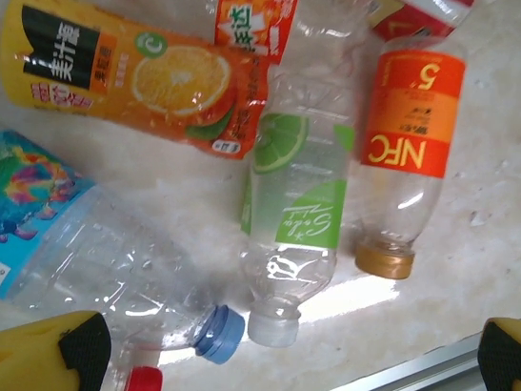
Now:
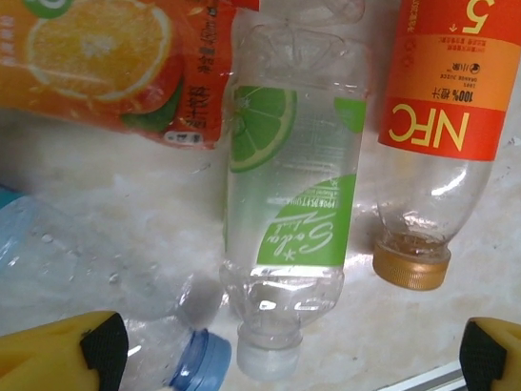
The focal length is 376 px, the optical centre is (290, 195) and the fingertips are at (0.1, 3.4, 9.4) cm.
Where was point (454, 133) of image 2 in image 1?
[415, 156]
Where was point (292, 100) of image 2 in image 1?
[306, 124]
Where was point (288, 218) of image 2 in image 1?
[299, 208]
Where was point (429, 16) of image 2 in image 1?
[396, 76]
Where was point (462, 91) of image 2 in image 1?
[420, 126]
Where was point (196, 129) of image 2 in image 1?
[238, 139]
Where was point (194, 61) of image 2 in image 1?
[244, 92]
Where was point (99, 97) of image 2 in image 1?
[175, 112]
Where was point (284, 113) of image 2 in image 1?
[299, 133]
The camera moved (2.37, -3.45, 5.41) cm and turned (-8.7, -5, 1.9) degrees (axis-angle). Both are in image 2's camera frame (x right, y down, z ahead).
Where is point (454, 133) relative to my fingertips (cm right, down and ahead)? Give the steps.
In image 1: (415, 156)
Lens distortion: small
Without the rotation = (415, 156) rotated by (8.7, 5, -1.9) degrees = (455, 89)
Disparity in y = 89 - 133 = -44 px
Pixels from centre = 89 - 195 = -106 px
Depth = (focal length · move down - pixels from centre · move ahead) / disparity = (376 · (-3.45) - (-106) · 5.41) / (-44) = (-1297.2 - (-573.46)) / (-44) = -723.74 / (-44) = 16.4 cm
Right of the camera = (x - centre x) · depth / focal length = (454 - 290) · 16.4 / 376 = 7.2 cm
Down from the camera = (y - centre y) · depth / focal length = (133 - 195) · 16.4 / 376 = -2.7 cm
From the fingertips = (right, down, depth) - fingertips = (7.2, -2.7, 16.4) - (0.1, 3.4, 9.4) = (7.1, -6.1, 7.0) cm
Between the fingers? no
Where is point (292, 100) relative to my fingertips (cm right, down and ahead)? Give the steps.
In image 1: (306, 124)
Lens distortion: small
Without the rotation = (306, 124) rotated by (8.7, 5, -1.9) degrees = (337, 61)
Disparity in x = 337 - 292 = 45 px
Pixels from centre = 337 - 290 = 47 px
Depth = (focal length · move right - pixels from centre · move ahead) / disparity = (376 · 2.37 - 47 · 5.41) / 45 = (891.12 - 254.27) / 45 = 636.85 / 45 = 14.2 cm
Right of the camera = (x - centre x) · depth / focal length = (292 - 290) · 14.2 / 376 = 0.1 cm
Down from the camera = (y - centre y) · depth / focal length = (100 - 195) · 14.2 / 376 = -3.6 cm
From the fingertips = (right, down, depth) - fingertips = (0.1, -3.6, 14.2) - (0.1, 3.4, 9.4) = (0.0, -7.0, 4.8) cm
Between the fingers? no
